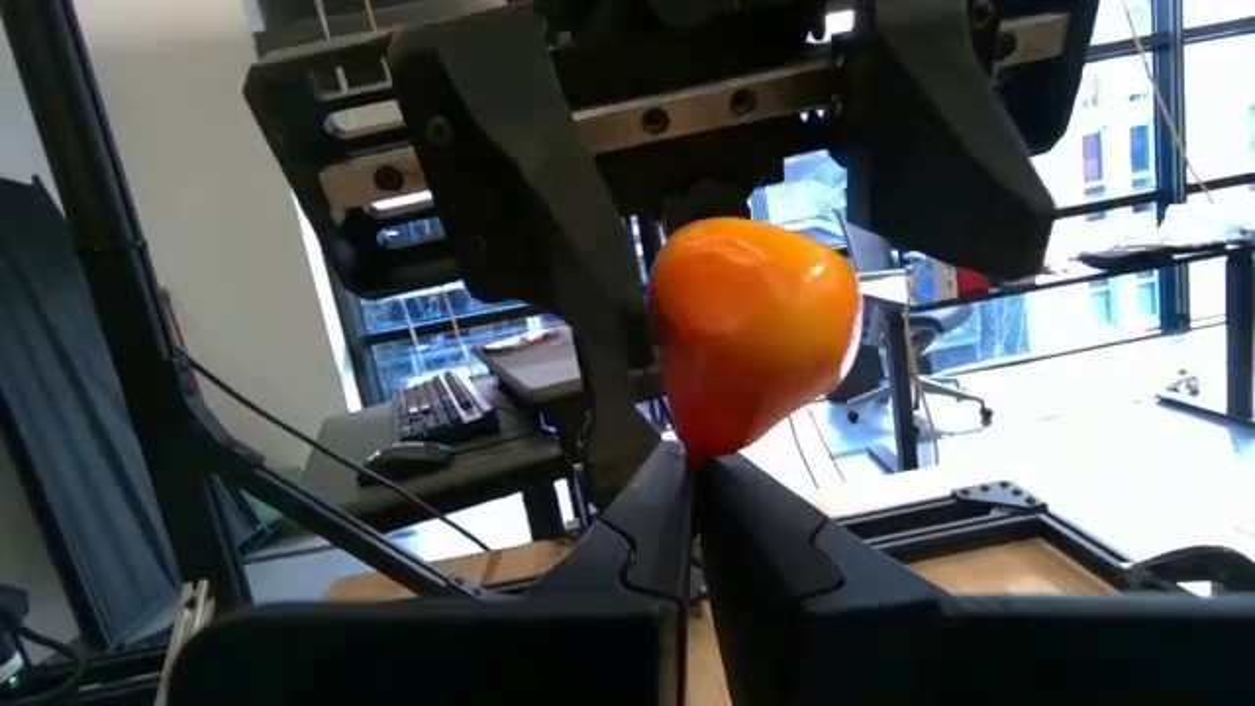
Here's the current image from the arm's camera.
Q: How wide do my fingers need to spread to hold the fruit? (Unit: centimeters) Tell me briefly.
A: 2.8 centimeters or so.
